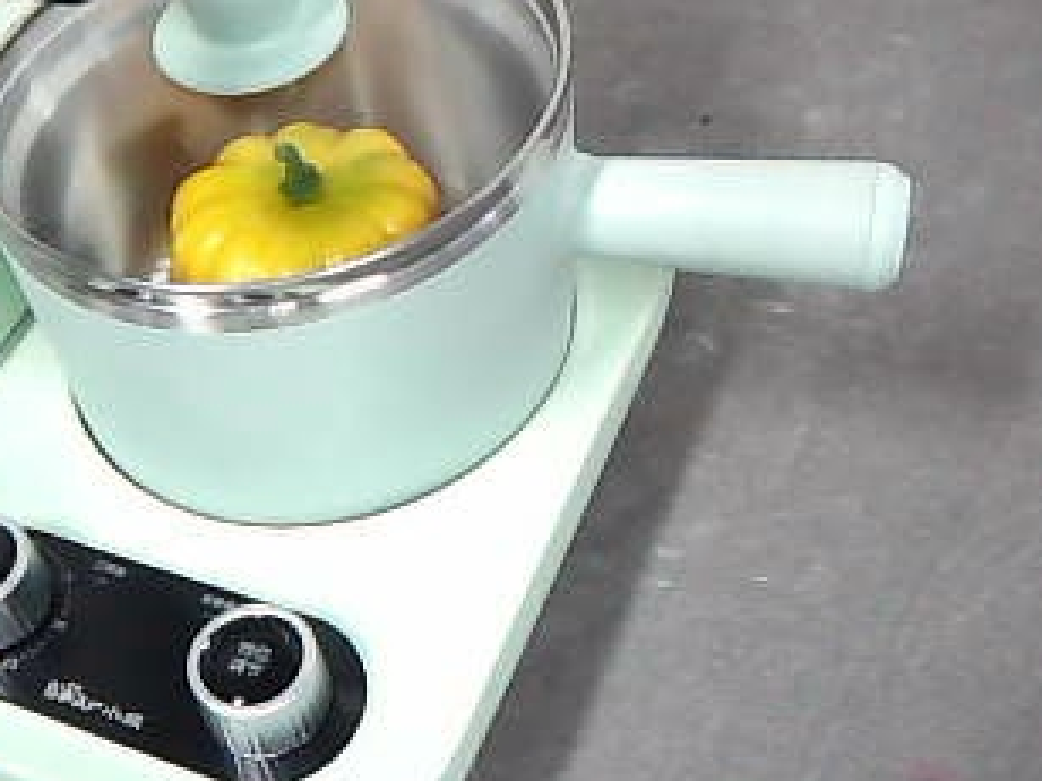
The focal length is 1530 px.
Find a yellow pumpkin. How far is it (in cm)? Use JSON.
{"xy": [296, 198], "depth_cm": 42.2}
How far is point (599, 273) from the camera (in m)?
0.453
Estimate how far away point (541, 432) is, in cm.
42.3
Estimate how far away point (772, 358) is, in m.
0.494
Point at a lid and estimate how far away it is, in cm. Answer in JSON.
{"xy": [341, 11], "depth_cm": 37.9}
